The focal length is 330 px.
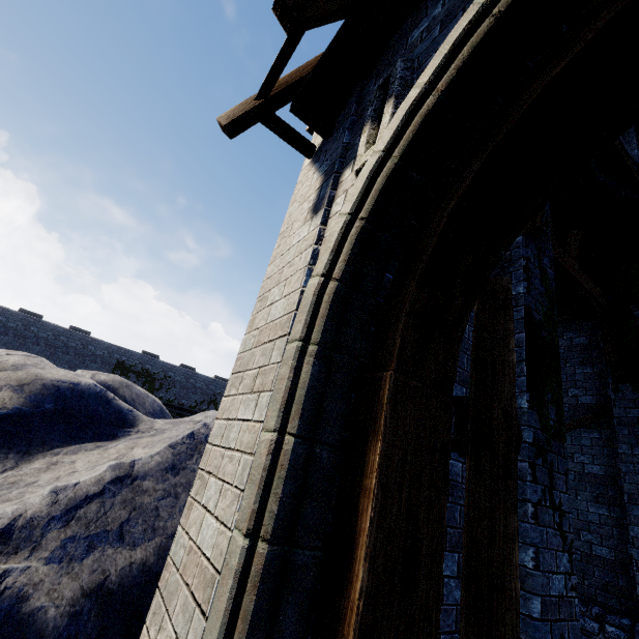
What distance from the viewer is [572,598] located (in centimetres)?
324

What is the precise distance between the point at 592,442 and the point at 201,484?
29.0 feet

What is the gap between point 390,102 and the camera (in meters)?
2.22

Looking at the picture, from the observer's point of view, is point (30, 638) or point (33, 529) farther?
point (33, 529)

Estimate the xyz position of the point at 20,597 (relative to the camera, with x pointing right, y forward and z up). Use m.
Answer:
(-1.79, 1.99, -1.66)

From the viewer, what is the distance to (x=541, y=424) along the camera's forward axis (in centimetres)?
367

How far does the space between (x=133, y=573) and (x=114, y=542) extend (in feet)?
0.89

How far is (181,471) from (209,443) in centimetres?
135

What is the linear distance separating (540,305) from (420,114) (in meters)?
3.81

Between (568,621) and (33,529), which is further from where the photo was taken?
(568,621)

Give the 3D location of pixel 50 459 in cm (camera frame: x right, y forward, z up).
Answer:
(-249, 307, -130)

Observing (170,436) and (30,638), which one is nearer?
(30,638)

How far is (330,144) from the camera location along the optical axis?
10.6 ft

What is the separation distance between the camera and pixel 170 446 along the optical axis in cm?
370

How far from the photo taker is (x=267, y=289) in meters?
2.96

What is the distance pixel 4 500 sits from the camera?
242cm

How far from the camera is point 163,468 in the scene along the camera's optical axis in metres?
3.40

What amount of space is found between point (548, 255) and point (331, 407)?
5.02 m

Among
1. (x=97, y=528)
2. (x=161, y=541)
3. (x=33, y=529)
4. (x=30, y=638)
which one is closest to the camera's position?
(x=30, y=638)

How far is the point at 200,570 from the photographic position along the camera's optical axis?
182 centimetres

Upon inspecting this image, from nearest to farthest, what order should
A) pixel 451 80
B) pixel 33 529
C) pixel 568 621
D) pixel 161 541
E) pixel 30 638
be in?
1. pixel 451 80
2. pixel 30 638
3. pixel 33 529
4. pixel 161 541
5. pixel 568 621

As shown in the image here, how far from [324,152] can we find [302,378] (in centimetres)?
267

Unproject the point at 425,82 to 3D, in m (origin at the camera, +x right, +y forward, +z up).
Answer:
(0.48, 1.50, 1.07)
